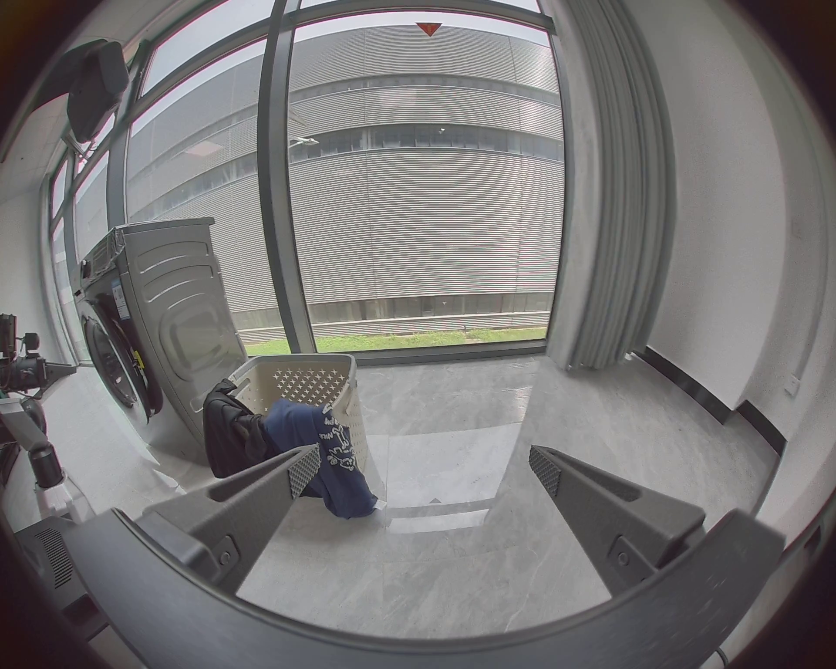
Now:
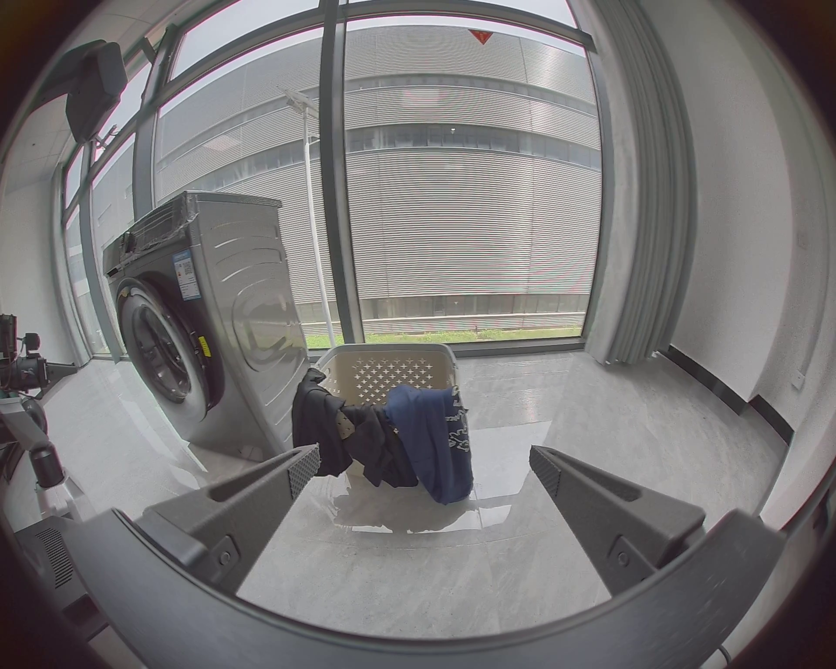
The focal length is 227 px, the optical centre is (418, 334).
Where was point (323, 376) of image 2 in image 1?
[233, 387]
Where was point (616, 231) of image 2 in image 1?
[575, 224]
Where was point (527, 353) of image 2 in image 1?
[483, 357]
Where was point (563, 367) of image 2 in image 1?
[519, 373]
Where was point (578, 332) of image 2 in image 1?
[542, 334]
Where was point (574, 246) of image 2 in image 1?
[532, 242]
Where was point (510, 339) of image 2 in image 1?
[466, 343]
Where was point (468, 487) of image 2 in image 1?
[366, 505]
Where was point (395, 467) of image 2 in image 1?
hidden
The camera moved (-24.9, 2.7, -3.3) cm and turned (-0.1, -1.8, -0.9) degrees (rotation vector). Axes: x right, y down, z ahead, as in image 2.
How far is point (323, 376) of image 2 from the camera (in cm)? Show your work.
In image 1: (233, 387)
Lens distortion: too large to triangulate
Depth ≈ 54.8 cm
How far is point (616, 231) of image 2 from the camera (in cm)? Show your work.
In image 1: (575, 224)
Lens distortion: too large to triangulate
Depth ≈ 85.9 cm
